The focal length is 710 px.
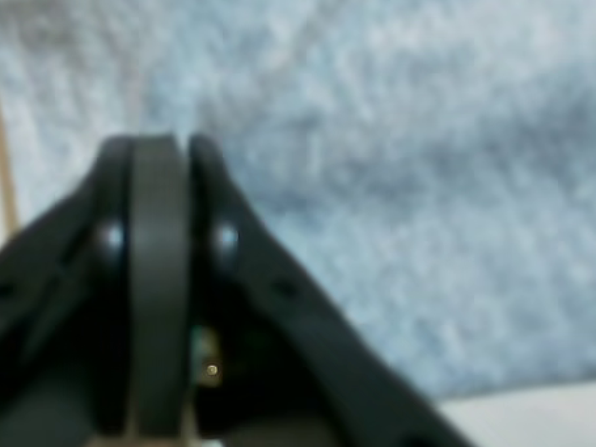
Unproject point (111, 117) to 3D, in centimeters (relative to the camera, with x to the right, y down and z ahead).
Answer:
(-3.7, -2.1, 13.9)

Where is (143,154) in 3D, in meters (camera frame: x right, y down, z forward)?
(-0.025, -0.011, 0.110)

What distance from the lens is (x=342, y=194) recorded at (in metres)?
0.139

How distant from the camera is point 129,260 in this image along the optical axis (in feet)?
0.314

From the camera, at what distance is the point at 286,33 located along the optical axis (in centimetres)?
14.1

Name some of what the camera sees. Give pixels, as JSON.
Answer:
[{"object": "T-shirt", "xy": [480, 67]}]

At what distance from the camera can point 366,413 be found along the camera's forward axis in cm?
7.1

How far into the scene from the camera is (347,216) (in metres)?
0.140

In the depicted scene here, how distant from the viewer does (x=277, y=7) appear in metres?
0.141

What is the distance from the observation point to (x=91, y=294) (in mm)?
90

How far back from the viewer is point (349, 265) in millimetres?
142
